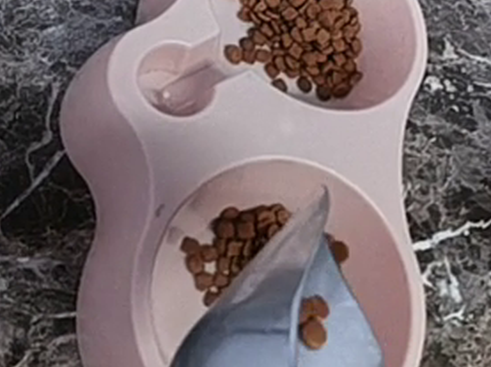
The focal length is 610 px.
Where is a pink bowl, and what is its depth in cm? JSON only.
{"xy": [179, 133], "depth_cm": 23.8}
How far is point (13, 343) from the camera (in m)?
0.231
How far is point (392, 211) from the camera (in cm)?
28.1
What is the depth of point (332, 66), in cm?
33.0
